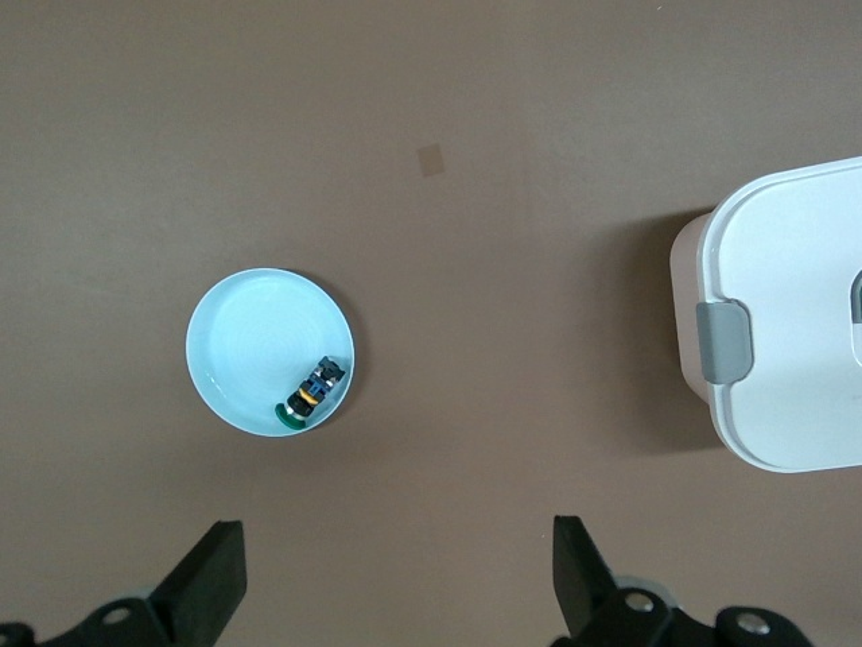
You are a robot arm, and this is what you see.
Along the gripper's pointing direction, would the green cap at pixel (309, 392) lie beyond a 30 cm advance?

Yep

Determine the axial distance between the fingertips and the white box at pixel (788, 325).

23.9 cm

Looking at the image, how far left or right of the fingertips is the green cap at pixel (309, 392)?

Left by 12.2 cm

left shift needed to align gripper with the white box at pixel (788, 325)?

Nope

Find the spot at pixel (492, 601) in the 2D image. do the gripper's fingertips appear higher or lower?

Higher

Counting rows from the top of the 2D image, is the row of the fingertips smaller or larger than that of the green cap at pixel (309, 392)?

Larger

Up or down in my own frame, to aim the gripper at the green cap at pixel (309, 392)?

Down

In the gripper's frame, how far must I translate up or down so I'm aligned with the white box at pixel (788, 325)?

Up by 4.4 cm

